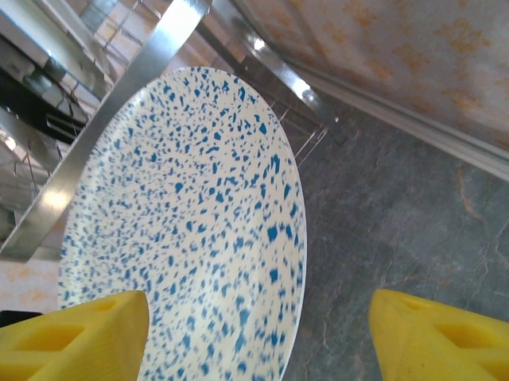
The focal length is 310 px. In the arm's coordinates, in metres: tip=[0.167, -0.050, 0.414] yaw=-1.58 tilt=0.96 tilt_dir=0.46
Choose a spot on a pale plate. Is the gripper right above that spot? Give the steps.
Pale plate: pixel (186, 214)
Spot straight below the gripper: (422, 305)
Offset right in the picture ~ -0.091 m
Offset up in the picture ~ 0.055 m
Picture right, in the arm's axes = (cos(yaw), sin(yaw)) = (cos(-1.58), sin(-1.58)) = (-0.009, -1.000)
Picture up, in the arm's axes = (-sin(yaw), cos(yaw)) = (1.000, -0.009)
Move = offset right * picture right + offset up * picture up = -0.091 * (-0.009, -1.000) + 0.055 * (1.000, -0.009) = (0.056, 0.091) m
Goal = tip + move = (0.167, -0.050) + (0.056, 0.091) = (0.223, 0.041) m
Length of the move = sqrt(0.056**2 + 0.091**2) = 0.107 m
Lined up (within 0.02 m)? 0.107 >= 0.02, so no
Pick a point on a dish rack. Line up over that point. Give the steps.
Dish rack: pixel (46, 209)
Spot straight below the gripper: (422, 305)
Offset right in the picture ~ -0.292 m
Offset up in the picture ~ 0.091 m
Picture right, in the arm's axes = (cos(yaw), sin(yaw)) = (cos(-1.58), sin(-1.58)) = (-0.009, -1.000)
Picture up, in the arm's axes = (-sin(yaw), cos(yaw)) = (1.000, -0.009)
Move = offset right * picture right + offset up * picture up = -0.292 * (-0.009, -1.000) + 0.091 * (1.000, -0.009) = (0.094, 0.291) m
Goal = tip + move = (0.167, -0.050) + (0.094, 0.291) = (0.261, 0.241) m
Length of the move = sqrt(0.094**2 + 0.291**2) = 0.306 m
Lined up already (within 0.02 m)? 0.306 >= 0.02, so no
